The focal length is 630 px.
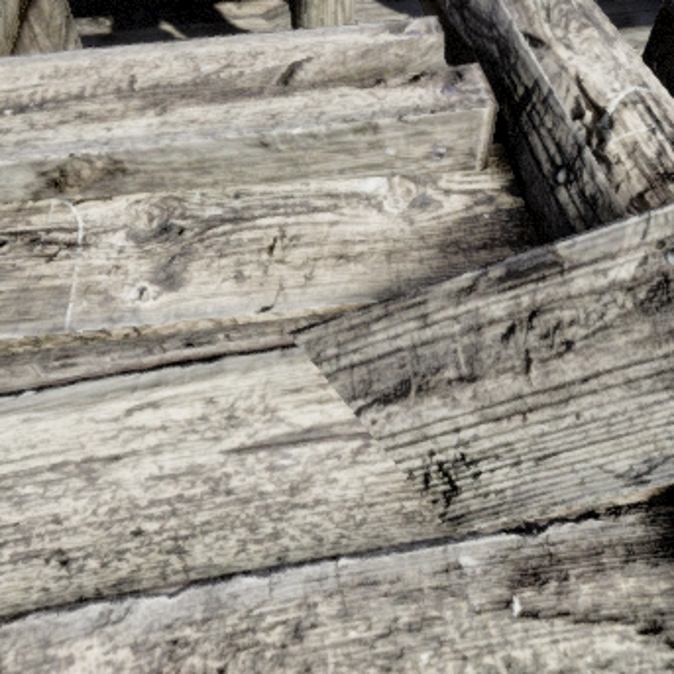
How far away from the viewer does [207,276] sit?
1.23m

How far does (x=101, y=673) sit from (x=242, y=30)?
7.36m

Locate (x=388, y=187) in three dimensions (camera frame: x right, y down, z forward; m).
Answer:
(0.11, -0.33, 1.32)

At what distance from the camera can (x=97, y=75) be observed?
1.40 m

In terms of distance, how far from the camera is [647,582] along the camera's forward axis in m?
0.88

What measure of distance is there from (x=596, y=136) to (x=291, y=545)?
89cm

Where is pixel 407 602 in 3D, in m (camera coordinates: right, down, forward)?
(0.10, 0.34, 0.90)

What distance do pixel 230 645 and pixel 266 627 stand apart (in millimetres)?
46

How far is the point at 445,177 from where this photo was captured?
1323 mm

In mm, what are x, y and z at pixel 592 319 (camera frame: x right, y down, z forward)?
(407, -31, 968)

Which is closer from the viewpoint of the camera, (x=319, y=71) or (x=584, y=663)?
(x=584, y=663)

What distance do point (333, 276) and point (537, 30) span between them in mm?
762

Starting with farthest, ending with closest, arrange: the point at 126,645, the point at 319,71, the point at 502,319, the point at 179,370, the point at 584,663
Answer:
the point at 319,71, the point at 179,370, the point at 502,319, the point at 126,645, the point at 584,663

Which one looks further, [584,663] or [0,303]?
[0,303]

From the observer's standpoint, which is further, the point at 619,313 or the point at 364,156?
the point at 364,156

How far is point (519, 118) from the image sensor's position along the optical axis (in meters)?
1.30

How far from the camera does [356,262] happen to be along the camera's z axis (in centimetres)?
123

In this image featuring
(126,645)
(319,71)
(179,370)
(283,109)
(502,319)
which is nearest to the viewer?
(126,645)

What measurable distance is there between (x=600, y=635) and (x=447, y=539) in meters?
0.22

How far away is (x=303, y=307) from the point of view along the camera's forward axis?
1.19 meters

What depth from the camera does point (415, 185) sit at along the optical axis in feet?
4.32

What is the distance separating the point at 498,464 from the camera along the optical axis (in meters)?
0.97

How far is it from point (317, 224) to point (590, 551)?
2.49 feet
